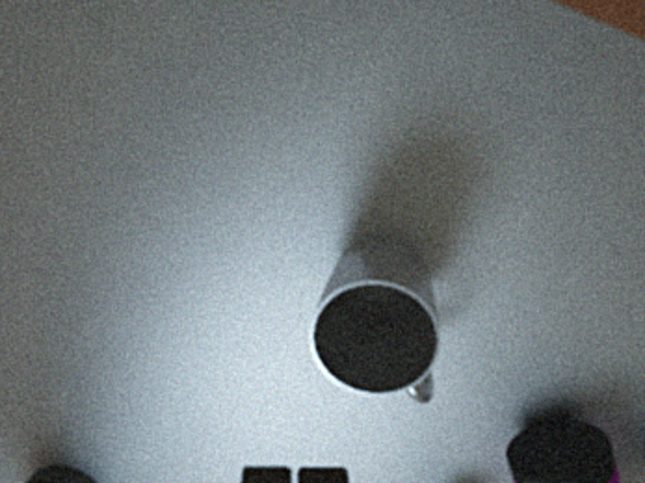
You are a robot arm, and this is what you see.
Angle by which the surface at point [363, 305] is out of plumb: 89°
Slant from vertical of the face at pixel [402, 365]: 1°
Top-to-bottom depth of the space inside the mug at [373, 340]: 8.8 centimetres
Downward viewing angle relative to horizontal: 71°
